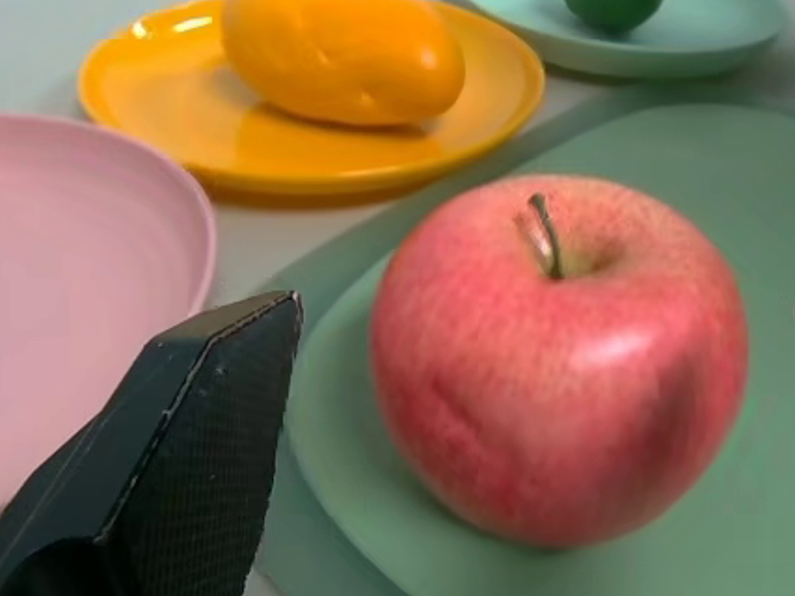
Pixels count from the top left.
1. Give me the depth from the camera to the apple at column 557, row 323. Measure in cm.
I'd say 12.2 centimeters.
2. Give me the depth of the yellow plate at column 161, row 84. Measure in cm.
I'd say 31.0 centimeters.
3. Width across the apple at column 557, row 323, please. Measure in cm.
Maybe 6.8 centimeters.
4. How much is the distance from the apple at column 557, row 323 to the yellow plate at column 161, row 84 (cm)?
The distance is about 25.4 centimeters.
